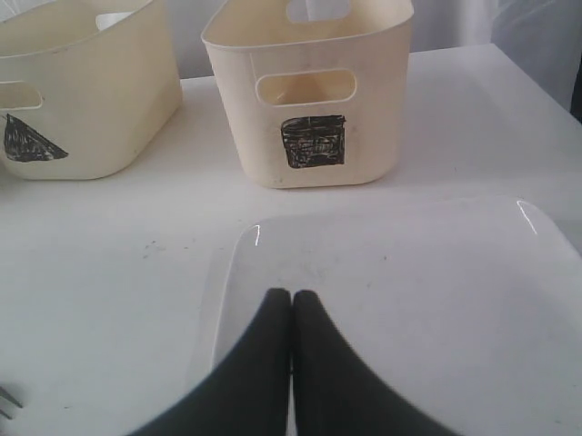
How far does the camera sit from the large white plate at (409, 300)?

Approximately 32.2 centimeters

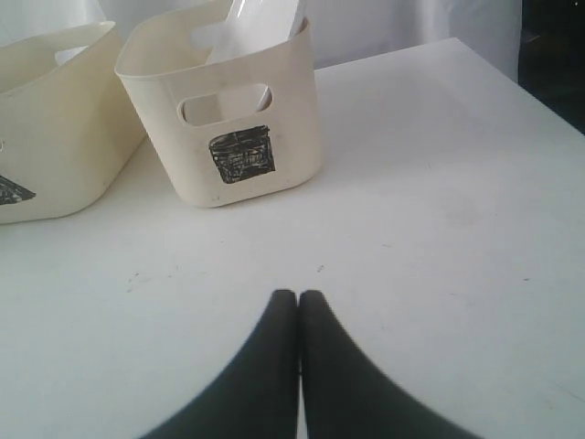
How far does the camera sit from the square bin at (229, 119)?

Approximately 40.9 centimeters

